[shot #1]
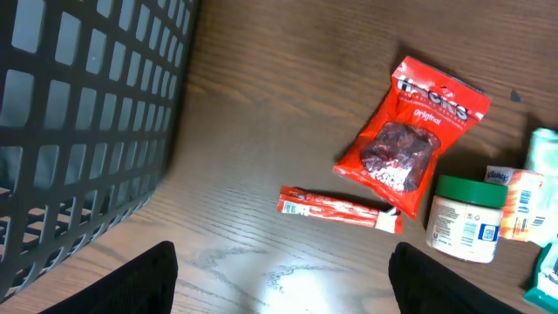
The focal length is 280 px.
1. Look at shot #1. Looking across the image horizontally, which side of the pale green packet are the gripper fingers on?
left
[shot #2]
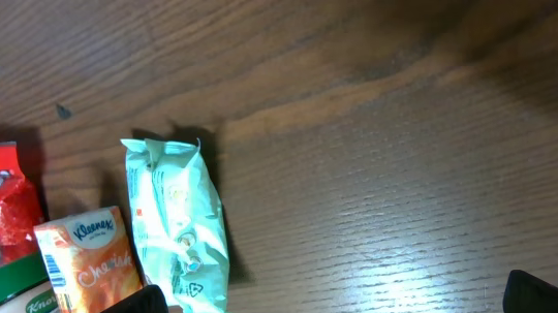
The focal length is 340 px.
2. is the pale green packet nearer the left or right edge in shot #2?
left
